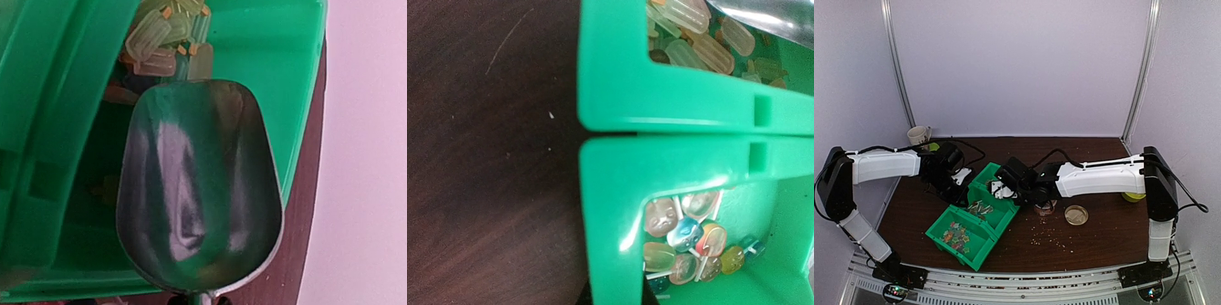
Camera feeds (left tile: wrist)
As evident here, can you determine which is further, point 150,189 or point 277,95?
point 277,95

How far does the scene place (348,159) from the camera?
50.6cm

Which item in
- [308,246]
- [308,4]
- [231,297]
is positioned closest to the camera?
[308,4]

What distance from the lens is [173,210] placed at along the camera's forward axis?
99 mm

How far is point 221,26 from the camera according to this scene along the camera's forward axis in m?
0.176

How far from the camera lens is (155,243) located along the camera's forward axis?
0.093 metres

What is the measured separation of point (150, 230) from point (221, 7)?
0.456 ft

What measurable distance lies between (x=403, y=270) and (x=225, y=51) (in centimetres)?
54.1

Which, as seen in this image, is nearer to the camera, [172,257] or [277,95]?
[172,257]

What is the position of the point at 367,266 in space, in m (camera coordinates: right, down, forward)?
(0.316, 0.222, 0.514)

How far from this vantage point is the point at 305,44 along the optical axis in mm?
145

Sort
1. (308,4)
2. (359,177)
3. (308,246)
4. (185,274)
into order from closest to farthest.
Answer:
(185,274) < (308,4) < (359,177) < (308,246)

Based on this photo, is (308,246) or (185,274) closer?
(185,274)

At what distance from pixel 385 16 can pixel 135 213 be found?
502mm

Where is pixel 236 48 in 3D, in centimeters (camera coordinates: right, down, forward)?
(1.9, -5.9, 16.9)

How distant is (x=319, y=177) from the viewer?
0.548 m

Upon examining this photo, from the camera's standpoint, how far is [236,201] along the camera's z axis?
0.329 feet

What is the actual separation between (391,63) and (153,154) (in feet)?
1.543

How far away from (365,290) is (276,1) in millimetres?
590

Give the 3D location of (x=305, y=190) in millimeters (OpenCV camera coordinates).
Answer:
(161, 60, 472)

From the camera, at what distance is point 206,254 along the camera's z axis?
92 mm

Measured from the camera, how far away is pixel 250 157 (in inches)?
4.27
